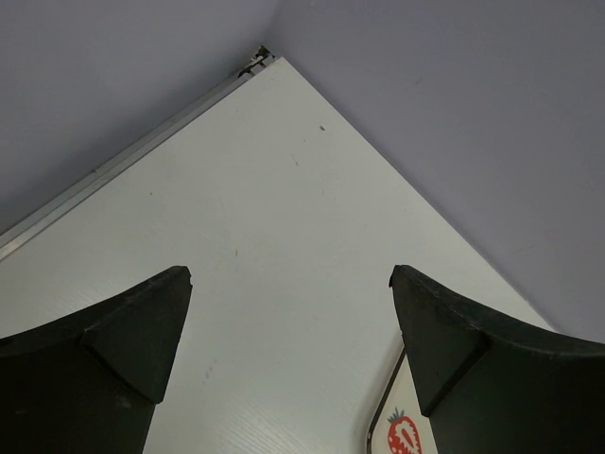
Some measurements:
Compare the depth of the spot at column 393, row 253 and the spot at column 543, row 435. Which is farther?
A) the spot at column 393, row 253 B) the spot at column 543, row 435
A
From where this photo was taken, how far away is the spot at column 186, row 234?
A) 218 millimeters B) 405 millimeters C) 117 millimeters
B
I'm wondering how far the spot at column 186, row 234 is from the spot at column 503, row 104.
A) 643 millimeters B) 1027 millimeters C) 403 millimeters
C
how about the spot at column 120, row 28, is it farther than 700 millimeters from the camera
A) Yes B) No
B
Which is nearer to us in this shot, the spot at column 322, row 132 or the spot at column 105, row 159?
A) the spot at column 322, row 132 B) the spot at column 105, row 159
B
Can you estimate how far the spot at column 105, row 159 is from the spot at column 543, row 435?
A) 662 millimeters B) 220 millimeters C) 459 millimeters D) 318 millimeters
C
